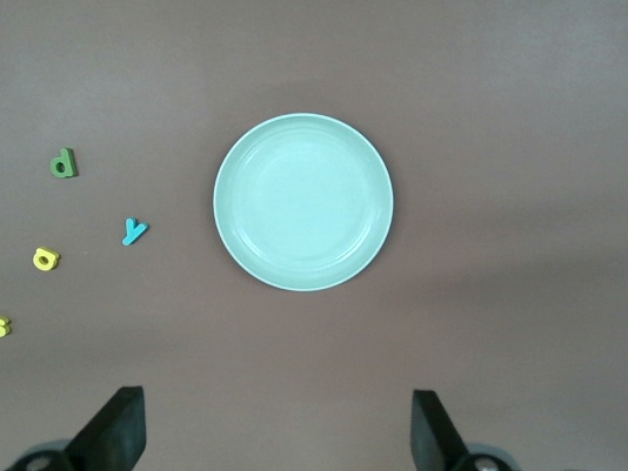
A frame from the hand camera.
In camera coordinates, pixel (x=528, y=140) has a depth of 511 mm.
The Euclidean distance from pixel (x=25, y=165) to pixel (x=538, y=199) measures 594 mm.
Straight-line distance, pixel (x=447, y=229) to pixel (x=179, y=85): 346 mm.
